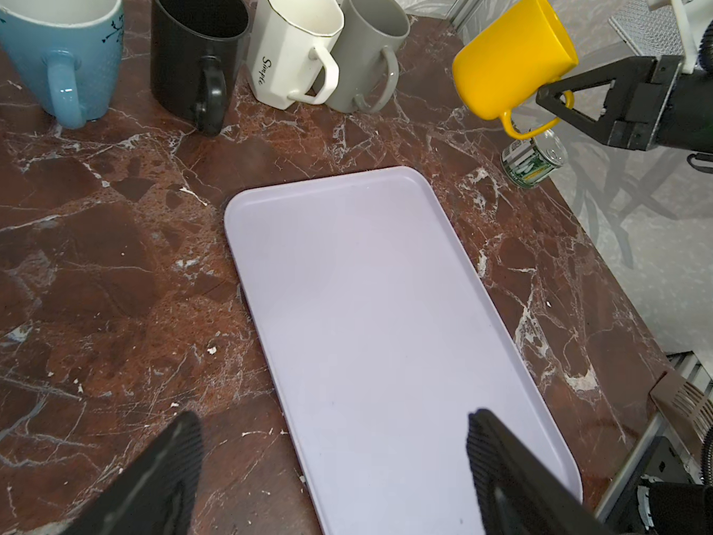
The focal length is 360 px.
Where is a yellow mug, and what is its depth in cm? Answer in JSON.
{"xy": [519, 54], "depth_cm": 33.6}
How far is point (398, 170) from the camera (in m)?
0.453
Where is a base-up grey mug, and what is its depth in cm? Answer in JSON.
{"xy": [374, 33], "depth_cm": 37.5}
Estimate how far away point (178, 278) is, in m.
0.294
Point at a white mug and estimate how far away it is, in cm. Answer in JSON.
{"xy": [296, 46], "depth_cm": 33.7}
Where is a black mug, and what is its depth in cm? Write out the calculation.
Location: (184, 4)
Edges: (151, 43), (242, 58)
Size in the image = √((242 - 151)² + (58 - 43)²) = 92 px
Actual size ≈ 7.7 cm
Distance from the camera = focal length · actual size / size in the image = 360 · 7.7 / 92 = 30.1 cm
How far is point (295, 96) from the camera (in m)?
0.383
